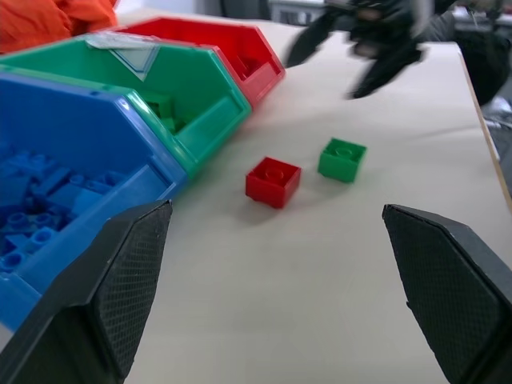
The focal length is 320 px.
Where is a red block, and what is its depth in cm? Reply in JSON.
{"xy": [273, 182], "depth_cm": 21.8}
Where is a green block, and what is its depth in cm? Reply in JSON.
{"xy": [342, 156], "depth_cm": 24.5}
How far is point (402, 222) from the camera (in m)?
0.091
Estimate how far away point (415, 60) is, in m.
0.263
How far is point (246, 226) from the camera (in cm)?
20.7
